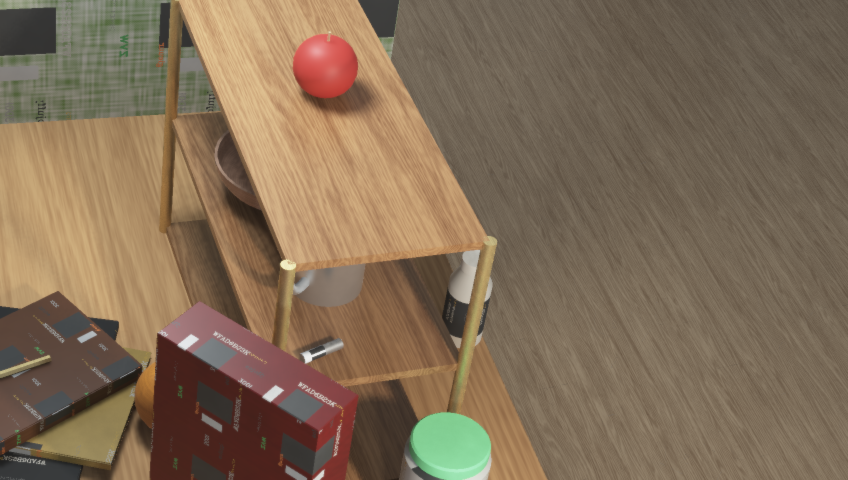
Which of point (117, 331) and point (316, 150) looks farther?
point (117, 331)

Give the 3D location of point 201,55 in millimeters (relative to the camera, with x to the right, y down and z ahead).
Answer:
(-221, -183, 1701)

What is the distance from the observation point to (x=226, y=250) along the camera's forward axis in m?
1.714

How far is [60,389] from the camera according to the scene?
1.707m

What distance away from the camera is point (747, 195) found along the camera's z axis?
130.19 inches

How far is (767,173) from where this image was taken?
11.064 ft

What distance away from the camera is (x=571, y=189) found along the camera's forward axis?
127.70 inches

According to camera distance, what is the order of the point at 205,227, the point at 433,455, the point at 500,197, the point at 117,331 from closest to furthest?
the point at 433,455, the point at 117,331, the point at 205,227, the point at 500,197

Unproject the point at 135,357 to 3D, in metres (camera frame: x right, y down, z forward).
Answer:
(-0.300, 0.122, 1.782)

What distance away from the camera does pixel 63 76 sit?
2.065 meters

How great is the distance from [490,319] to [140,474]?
4.286ft

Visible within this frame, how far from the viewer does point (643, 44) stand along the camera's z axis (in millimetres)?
3676

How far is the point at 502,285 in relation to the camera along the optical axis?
3001 millimetres

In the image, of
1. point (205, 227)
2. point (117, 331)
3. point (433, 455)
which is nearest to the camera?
point (433, 455)

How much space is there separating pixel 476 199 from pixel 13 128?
4.108ft

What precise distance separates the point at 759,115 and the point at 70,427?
2153 mm

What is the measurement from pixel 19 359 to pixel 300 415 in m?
0.459

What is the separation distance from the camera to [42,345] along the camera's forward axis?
1.751m

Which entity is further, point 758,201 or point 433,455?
point 758,201

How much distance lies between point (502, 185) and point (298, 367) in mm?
1818

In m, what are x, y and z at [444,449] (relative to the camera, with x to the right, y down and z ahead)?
(0.019, 0.196, 1.600)

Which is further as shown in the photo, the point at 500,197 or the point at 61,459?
the point at 500,197

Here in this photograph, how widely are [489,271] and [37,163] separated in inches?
28.22
